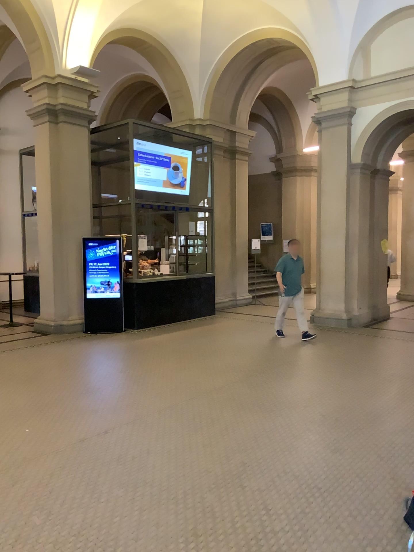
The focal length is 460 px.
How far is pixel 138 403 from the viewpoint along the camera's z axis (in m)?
4.65

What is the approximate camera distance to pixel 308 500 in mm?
2910

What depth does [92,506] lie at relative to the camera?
2850 mm

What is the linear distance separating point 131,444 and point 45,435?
789 mm

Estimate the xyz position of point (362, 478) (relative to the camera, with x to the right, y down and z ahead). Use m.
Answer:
(1.08, 1.44, 3.16)

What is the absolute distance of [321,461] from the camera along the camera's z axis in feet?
11.2

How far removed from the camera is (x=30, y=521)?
2713 mm

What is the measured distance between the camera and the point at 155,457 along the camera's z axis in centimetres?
349

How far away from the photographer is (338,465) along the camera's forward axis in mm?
3350

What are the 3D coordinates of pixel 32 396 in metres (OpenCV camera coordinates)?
(-1.84, 1.34, 4.86)

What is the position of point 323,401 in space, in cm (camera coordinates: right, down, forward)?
(120, 134, 469)

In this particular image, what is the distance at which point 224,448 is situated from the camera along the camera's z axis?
11.9 ft

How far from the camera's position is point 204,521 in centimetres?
269

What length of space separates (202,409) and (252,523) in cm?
182
